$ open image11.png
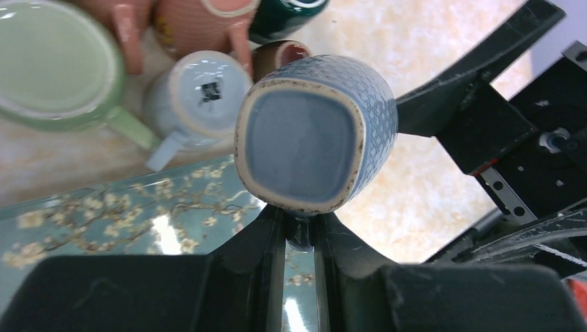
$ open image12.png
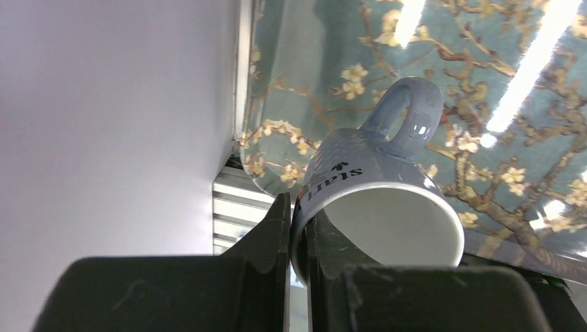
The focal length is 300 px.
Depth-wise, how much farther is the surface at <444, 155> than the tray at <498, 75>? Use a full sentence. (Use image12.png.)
The difference in camera distance, the surface at <444, 155> minus the tray at <498, 75>, is 0.038 metres.

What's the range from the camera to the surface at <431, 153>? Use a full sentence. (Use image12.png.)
The picture puts the surface at <431, 153> at a depth of 0.220 metres.

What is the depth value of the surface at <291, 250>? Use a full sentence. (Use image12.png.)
Along the camera's viewing axis, the surface at <291, 250> is 0.103 metres out.

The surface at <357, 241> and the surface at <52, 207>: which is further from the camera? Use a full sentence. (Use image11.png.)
Between the surface at <357, 241> and the surface at <52, 207>, the object deeper in the scene is the surface at <52, 207>.

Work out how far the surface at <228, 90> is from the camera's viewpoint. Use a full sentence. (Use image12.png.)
The surface at <228, 90> has a depth from the camera of 0.251 metres.

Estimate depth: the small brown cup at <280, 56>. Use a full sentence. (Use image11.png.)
The small brown cup at <280, 56> appears at a camera distance of 0.261 metres.

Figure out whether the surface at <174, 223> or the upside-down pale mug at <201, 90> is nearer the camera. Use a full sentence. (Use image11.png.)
Of the two, the upside-down pale mug at <201, 90> and the surface at <174, 223>, the one nearest the camera is the upside-down pale mug at <201, 90>.

